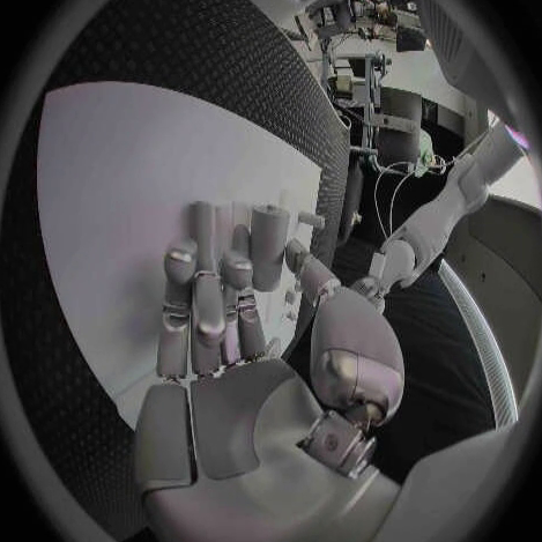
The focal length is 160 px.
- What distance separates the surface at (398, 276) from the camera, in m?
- The surface at (398, 276) sits about 0.297 meters away.
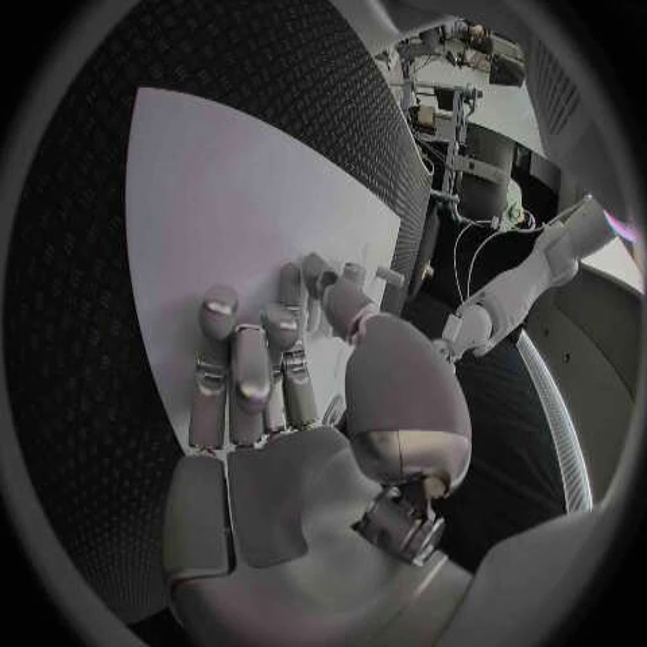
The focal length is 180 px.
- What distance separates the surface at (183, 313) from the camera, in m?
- The surface at (183, 313) sits about 0.080 meters away.
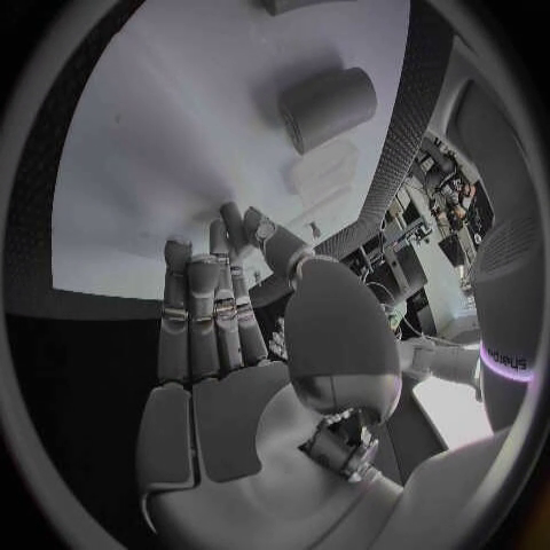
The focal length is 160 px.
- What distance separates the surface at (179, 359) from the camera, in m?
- The surface at (179, 359) sits about 0.074 meters away.
